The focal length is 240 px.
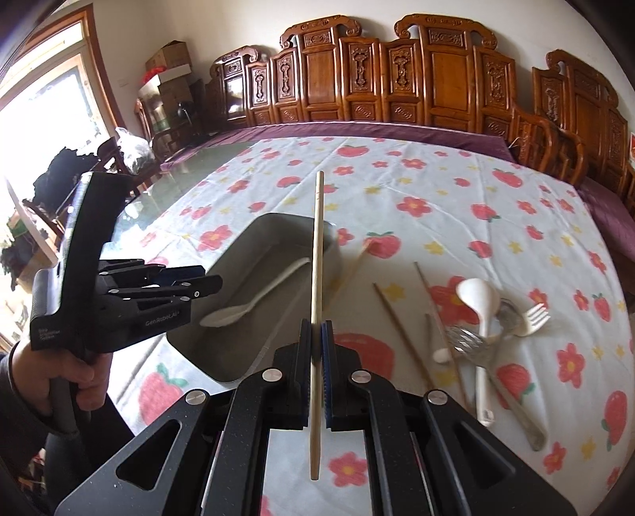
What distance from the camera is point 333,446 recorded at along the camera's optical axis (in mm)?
167

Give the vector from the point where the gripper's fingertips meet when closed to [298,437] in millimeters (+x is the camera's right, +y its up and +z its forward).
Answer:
(-17, -113, 48)

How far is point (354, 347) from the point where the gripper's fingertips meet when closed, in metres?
0.12

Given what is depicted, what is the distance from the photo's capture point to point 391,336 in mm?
229

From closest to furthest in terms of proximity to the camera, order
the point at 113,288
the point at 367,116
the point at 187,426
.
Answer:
the point at 187,426 < the point at 113,288 < the point at 367,116

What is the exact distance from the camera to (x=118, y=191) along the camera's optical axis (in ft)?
0.32

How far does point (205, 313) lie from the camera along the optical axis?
10.51 inches

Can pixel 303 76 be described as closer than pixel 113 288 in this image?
No

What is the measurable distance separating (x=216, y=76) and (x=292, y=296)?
1.98m

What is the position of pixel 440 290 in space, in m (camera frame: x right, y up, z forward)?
(0.142, -0.026, 0.253)

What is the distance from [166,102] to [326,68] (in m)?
1.25

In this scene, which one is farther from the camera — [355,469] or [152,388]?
[152,388]

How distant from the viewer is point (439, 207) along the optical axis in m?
0.35

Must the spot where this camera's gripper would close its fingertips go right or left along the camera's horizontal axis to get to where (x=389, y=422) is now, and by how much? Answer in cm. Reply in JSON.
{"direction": "right", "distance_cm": 1.9}

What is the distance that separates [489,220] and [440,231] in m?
0.10

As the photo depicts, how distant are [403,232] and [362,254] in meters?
0.07

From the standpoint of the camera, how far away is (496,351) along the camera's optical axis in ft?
0.61

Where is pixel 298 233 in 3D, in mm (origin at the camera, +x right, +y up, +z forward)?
(-23, 45, 320)

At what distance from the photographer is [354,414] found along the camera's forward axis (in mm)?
65

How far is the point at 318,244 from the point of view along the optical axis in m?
0.15

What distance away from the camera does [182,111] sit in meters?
1.34

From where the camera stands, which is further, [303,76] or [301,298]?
[303,76]

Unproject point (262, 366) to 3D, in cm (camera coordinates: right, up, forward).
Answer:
(-4.4, -8.1, 18.4)

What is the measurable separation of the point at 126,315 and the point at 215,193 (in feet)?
1.61

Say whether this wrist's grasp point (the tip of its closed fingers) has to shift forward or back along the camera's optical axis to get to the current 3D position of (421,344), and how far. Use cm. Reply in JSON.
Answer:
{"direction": "forward", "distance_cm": 8.7}

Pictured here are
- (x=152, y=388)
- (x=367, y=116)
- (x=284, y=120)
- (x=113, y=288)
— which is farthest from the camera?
(x=284, y=120)

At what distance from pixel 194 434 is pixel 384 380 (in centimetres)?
6.3
